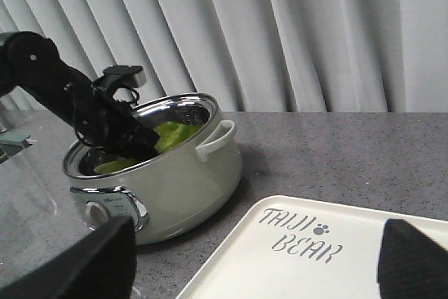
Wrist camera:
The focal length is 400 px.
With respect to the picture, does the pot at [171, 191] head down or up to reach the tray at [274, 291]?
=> down
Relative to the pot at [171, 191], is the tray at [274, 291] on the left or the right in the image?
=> right
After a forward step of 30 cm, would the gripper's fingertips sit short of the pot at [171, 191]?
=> yes
